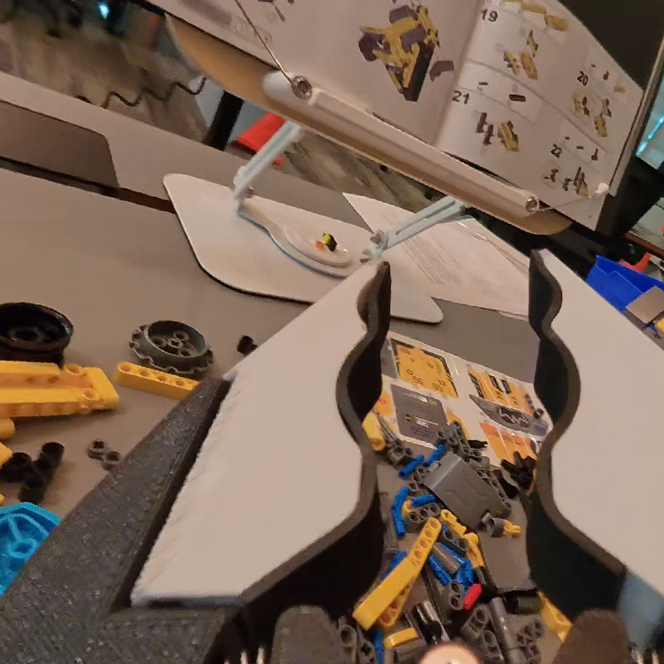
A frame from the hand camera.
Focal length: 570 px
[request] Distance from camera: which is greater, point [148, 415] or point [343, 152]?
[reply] point [343, 152]
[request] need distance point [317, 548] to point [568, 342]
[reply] 56 mm
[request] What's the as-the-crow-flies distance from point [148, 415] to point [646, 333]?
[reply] 378 mm
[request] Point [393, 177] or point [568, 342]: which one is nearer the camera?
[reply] point [568, 342]
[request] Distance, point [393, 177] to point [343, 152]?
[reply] 387 mm
